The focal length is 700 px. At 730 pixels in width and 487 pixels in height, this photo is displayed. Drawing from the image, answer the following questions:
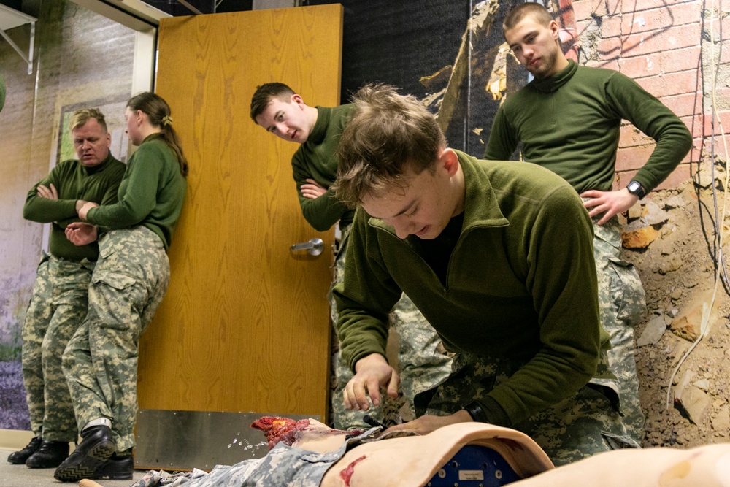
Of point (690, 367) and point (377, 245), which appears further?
point (690, 367)

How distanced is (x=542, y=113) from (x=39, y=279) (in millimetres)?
2324

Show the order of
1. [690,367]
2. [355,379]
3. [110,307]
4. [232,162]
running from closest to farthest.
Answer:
[355,379] < [690,367] < [110,307] < [232,162]

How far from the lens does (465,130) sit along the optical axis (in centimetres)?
296

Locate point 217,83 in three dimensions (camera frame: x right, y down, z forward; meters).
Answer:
(-0.74, -0.80, 3.52)

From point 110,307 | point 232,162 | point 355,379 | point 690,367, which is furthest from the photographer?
point 232,162

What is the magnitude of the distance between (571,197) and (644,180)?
3.79ft

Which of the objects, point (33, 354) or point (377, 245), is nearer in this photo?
point (377, 245)

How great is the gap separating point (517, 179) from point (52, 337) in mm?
2431

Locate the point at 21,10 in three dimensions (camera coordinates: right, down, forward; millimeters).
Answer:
(-2068, -1402, 4219)

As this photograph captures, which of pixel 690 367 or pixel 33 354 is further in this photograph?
pixel 33 354

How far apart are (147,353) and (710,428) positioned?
95.8 inches

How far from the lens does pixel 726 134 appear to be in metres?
2.47

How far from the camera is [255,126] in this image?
3393 mm

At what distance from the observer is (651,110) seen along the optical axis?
238 centimetres

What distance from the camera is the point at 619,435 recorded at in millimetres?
1413

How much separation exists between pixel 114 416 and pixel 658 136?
2.27 metres

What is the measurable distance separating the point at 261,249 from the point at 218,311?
36 cm

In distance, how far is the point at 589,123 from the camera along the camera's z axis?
2.42m

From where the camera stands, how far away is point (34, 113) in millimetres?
4195

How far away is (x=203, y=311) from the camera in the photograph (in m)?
3.36

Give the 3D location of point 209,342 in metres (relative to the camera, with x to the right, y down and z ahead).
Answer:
(-0.74, 0.47, 3.33)

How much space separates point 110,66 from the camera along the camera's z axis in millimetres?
3908
